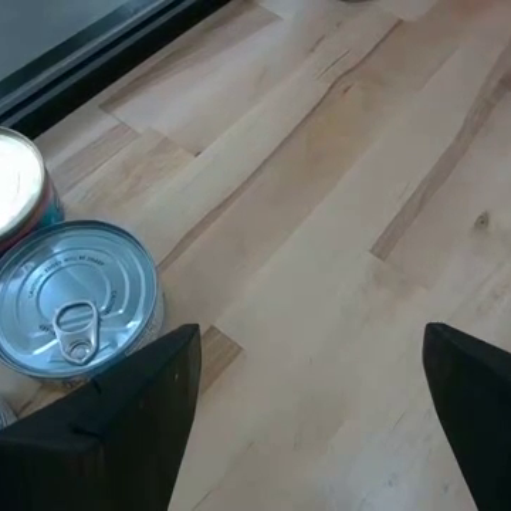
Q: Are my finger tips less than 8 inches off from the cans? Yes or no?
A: Yes
